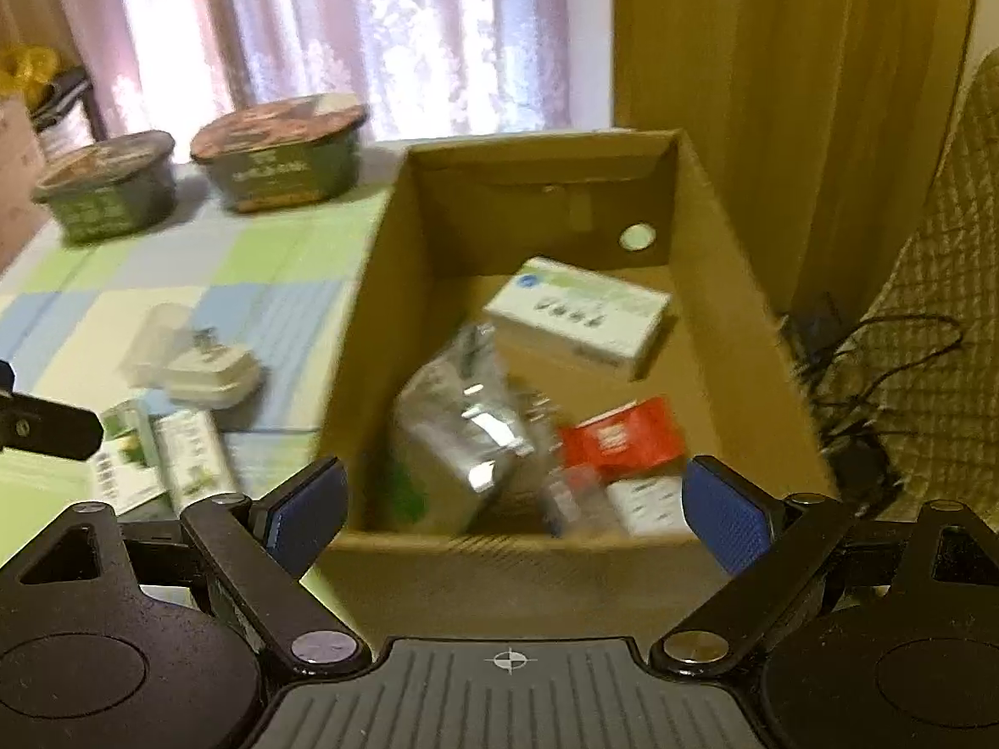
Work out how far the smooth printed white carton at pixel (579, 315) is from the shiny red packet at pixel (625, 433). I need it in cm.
I get 12.0 centimeters.
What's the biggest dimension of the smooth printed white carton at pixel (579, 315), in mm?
Approximately 130 millimeters.
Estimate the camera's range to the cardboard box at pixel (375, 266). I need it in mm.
It's roughly 375 millimeters from the lens.
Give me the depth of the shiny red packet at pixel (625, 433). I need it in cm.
It's 37.0 centimeters away.
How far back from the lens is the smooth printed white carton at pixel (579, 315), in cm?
Roughly 46.6 centimeters from the viewpoint.
